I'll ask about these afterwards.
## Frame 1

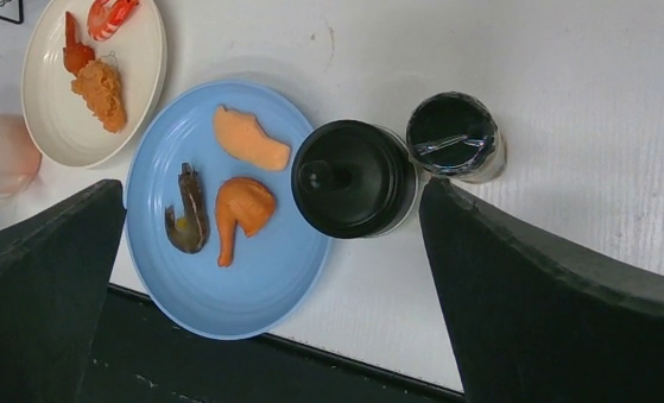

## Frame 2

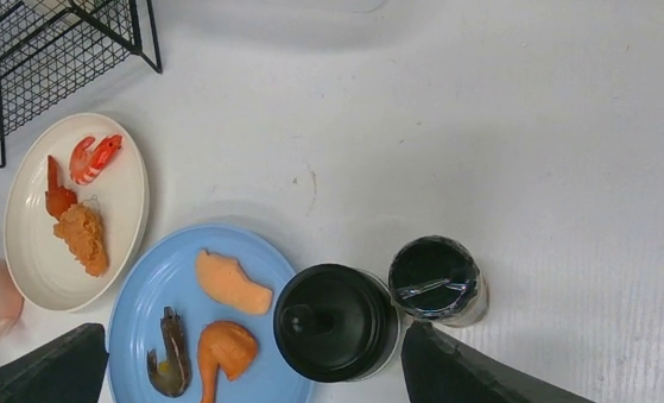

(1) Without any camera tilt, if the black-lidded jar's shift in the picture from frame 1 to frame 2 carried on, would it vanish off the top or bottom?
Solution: bottom
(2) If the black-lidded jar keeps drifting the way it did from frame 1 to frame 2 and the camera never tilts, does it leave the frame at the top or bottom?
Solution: bottom
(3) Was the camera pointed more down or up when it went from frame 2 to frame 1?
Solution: down
